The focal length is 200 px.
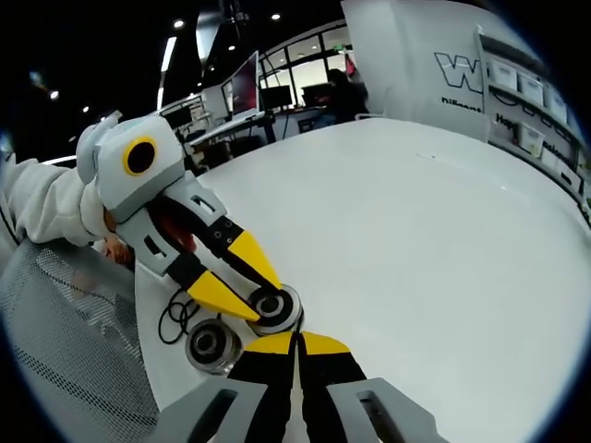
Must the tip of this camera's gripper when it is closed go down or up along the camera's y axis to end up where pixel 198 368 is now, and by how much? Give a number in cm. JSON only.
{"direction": "down", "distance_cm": 3.0}

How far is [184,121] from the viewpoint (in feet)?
8.124

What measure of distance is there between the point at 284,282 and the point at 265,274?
0.038 meters

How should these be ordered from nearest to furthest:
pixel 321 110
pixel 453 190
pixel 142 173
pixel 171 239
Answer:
pixel 142 173
pixel 171 239
pixel 453 190
pixel 321 110

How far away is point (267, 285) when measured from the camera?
137 mm

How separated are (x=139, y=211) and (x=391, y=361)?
0.204 meters

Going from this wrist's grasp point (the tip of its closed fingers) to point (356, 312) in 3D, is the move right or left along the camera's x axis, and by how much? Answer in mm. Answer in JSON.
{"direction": "right", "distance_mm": 40}

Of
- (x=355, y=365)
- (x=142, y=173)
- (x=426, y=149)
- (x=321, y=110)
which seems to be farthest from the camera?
(x=321, y=110)

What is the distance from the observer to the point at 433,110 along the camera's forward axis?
4.109 ft

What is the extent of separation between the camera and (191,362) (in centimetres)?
10.0

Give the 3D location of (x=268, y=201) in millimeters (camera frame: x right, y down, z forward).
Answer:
(-44, -50, 286)

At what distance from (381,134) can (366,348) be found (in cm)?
64.0

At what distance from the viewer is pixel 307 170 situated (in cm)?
35.6

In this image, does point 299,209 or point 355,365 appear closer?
point 355,365

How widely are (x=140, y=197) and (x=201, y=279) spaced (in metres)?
0.072

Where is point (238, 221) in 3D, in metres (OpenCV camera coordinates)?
(-0.081, -0.019, 0.258)

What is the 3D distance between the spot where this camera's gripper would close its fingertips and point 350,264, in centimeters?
7.1

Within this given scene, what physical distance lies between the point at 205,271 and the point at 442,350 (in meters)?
0.171

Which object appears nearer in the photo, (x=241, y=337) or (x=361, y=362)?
(x=361, y=362)

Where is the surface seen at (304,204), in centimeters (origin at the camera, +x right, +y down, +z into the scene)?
(0.9, -4.1, 26.1)

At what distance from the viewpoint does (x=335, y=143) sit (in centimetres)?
48.9

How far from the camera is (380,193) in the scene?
252mm

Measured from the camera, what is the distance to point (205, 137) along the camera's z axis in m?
0.503

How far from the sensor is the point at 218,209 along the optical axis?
0.459ft

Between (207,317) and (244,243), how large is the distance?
80mm

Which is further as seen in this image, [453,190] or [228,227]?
[453,190]

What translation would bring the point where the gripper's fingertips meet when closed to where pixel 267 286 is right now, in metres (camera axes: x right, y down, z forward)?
(-0.026, -0.024, 0.012)
